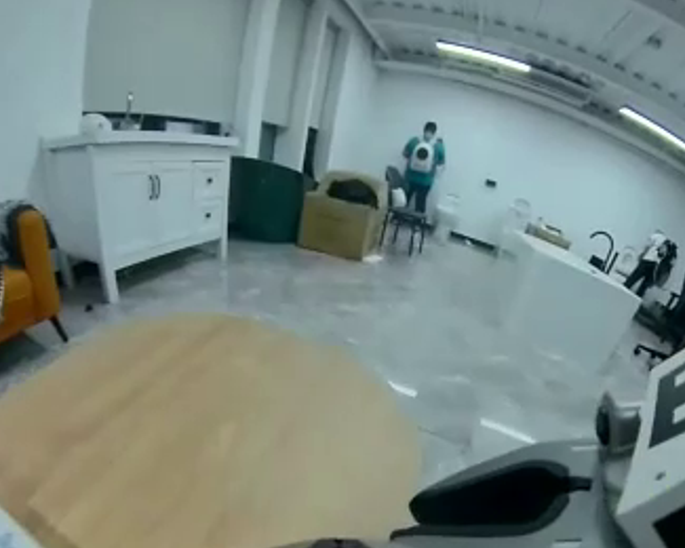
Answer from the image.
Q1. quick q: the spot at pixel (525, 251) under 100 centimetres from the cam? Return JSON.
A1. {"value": false}

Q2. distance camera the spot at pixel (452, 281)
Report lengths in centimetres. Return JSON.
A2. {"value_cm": 279.4}

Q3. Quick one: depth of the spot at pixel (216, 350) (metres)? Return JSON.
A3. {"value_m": 0.436}

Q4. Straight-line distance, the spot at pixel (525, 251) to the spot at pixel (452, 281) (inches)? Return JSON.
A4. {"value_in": 32.1}

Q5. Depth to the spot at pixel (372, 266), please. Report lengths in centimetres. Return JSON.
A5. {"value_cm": 265.8}

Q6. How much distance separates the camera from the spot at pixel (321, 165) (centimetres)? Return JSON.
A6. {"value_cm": 457.9}

